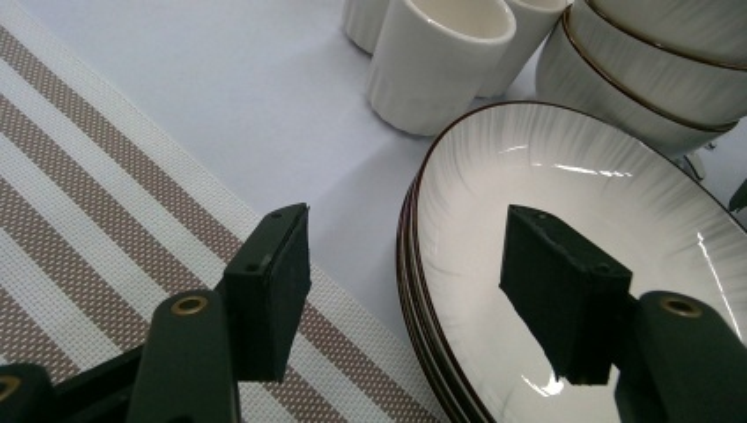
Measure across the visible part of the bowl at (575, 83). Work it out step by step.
Real size ~ 10.0 cm
Opposite edges: (544, 46), (693, 149)
Size in the image = sqrt((693 - 544)**2 + (149 - 46)**2) = 181 px
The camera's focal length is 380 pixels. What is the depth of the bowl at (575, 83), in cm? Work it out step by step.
Depth = focal length * real size / size in the image = 380 * 10.0 / 181 = 21.0 cm
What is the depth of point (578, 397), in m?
0.159
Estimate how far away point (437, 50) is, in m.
0.175
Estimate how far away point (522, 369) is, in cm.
15.7
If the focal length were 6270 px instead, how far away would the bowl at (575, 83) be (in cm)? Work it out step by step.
Depth = focal length * real size / size in the image = 6270 * 10.0 / 181 = 346.4 cm
